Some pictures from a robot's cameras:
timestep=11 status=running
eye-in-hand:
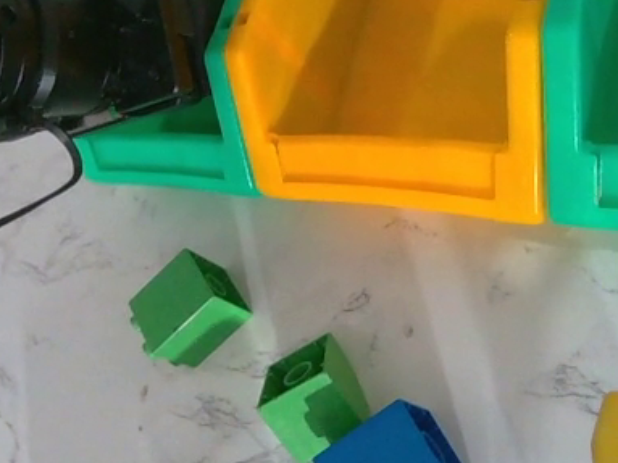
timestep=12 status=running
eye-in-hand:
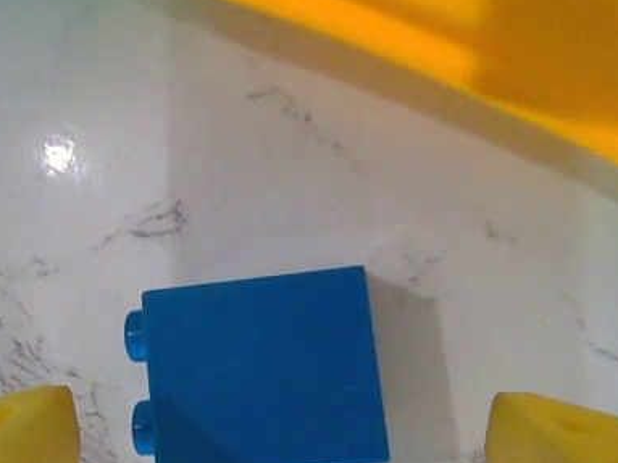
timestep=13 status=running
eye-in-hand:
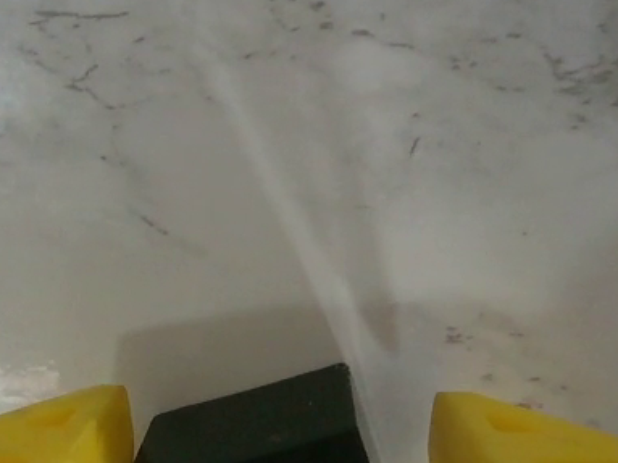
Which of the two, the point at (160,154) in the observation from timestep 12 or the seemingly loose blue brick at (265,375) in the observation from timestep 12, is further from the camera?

the point at (160,154) in the observation from timestep 12

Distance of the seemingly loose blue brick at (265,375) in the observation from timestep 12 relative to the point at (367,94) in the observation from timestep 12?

6.7 centimeters

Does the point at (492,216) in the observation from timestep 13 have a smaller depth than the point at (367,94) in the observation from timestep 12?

yes

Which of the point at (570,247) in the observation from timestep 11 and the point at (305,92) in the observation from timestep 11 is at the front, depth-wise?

the point at (570,247) in the observation from timestep 11

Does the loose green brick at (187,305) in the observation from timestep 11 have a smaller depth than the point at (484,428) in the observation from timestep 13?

no

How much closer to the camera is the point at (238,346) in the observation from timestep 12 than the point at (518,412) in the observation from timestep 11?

12.4 centimeters

